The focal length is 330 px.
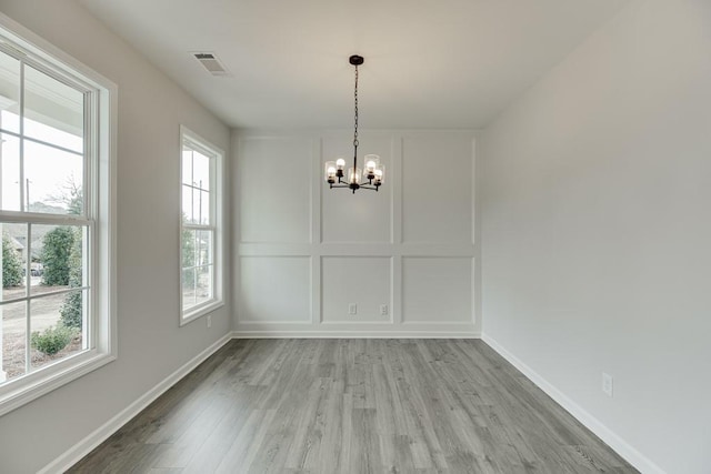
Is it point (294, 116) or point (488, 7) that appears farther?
point (294, 116)

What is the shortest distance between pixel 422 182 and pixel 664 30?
276cm

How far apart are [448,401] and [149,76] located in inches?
141

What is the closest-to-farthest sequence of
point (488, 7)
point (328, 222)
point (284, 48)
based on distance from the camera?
point (488, 7)
point (284, 48)
point (328, 222)

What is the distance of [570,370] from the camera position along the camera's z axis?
2553mm

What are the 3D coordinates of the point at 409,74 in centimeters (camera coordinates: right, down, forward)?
(47, -142, 288)

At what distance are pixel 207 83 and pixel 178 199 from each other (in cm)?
111

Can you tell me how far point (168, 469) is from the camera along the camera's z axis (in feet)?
6.21

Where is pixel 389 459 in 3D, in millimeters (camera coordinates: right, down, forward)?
(204, 1336, 1983)

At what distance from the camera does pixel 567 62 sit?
2584mm

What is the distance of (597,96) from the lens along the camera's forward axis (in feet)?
7.47

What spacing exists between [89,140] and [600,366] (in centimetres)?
375

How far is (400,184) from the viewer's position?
4387 millimetres

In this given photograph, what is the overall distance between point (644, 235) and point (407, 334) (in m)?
2.97

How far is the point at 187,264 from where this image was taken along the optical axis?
3.47 m

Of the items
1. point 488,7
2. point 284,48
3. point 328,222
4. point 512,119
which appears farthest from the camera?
point 328,222

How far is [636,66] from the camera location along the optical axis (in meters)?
1.96

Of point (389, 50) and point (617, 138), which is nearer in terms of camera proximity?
point (617, 138)

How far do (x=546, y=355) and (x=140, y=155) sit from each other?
3.76 metres

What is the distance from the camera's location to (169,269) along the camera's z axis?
2.97 meters

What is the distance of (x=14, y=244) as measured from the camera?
1712 millimetres

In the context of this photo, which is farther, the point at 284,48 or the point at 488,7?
the point at 284,48

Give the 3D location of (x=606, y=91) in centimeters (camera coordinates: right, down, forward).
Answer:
(167, -97, 220)
